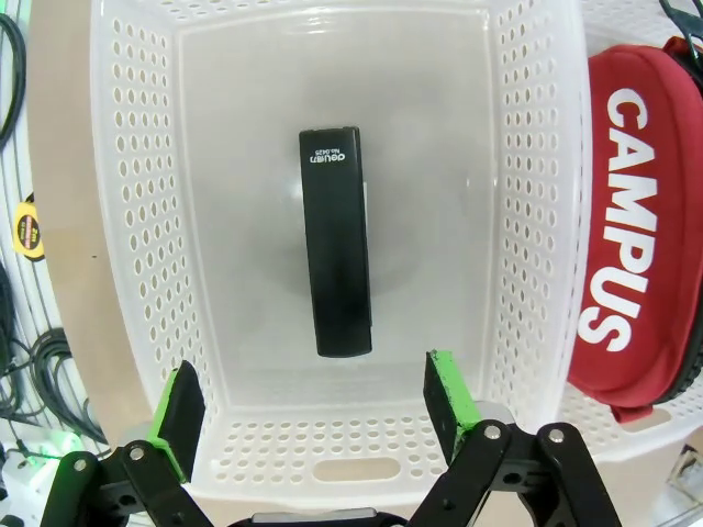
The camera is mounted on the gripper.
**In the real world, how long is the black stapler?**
0.111 metres

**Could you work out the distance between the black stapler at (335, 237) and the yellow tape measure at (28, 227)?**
0.371 metres

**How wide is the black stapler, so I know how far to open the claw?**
0.028 metres

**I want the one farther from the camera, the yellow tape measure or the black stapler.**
the yellow tape measure

